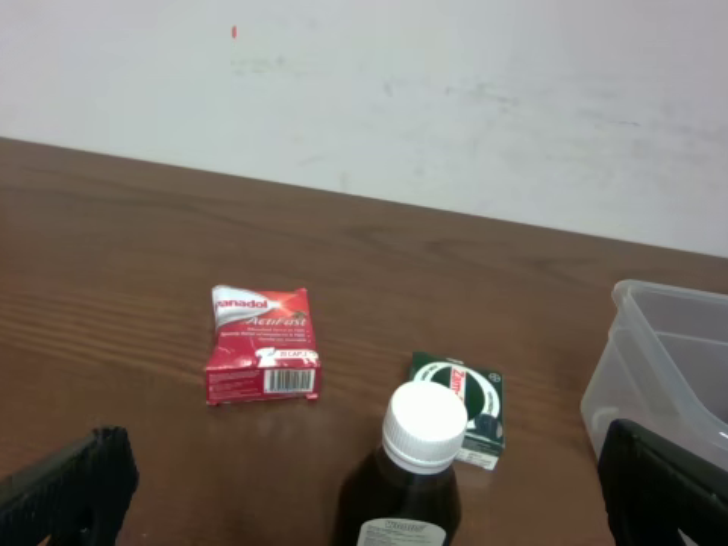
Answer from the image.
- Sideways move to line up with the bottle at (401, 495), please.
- Estimate: 1.8 cm to the right.
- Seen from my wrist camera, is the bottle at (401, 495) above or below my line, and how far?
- 8.5 cm down relative to the gripper axis.
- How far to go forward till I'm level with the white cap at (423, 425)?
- 6.3 cm more.
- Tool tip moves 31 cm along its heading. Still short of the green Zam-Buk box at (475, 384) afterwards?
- nope
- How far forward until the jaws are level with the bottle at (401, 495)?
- 6.0 cm in the pointing direction.
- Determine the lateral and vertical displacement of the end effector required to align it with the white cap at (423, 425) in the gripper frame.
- To center the white cap at (423, 425) on the tool axis, the gripper moves 2.5 cm to the right and 5.3 cm down.
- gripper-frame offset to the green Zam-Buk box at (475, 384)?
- Go 7.7 cm to the right, 13.2 cm down and 18.4 cm forward.
